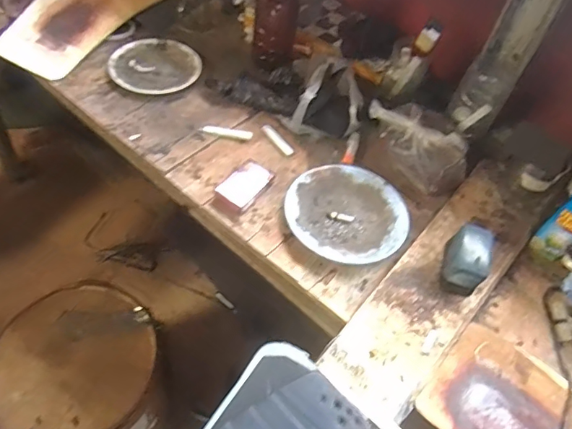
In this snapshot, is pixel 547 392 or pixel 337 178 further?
pixel 337 178

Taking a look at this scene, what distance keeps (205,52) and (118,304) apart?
0.588 m

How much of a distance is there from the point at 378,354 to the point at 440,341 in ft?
0.294

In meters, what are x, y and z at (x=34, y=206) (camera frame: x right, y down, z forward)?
(-0.846, -0.025, 1.574)

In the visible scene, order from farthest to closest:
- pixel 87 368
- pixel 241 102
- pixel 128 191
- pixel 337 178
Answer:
pixel 128 191, pixel 87 368, pixel 241 102, pixel 337 178

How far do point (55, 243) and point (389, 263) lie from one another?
1184mm

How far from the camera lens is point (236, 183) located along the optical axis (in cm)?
77.6

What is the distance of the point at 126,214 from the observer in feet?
5.190

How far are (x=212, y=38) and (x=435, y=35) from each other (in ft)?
1.507

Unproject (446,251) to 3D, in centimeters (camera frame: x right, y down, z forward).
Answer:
(24.5, 5.7, 72.8)

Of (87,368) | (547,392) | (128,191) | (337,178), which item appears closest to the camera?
(547,392)

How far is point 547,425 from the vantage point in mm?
619

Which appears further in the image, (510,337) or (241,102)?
(241,102)

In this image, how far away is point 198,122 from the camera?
859 millimetres

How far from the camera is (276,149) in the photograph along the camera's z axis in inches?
33.23

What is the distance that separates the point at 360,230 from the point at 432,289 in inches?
5.51

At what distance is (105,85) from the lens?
2.914 feet

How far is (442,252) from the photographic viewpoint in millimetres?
738

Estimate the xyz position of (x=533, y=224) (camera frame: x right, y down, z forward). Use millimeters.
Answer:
(410, 16, 795)

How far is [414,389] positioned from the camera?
0.612 meters

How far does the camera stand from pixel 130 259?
1.520 meters

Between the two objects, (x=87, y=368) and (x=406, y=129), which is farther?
(x=87, y=368)

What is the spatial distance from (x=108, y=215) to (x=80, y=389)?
0.737m
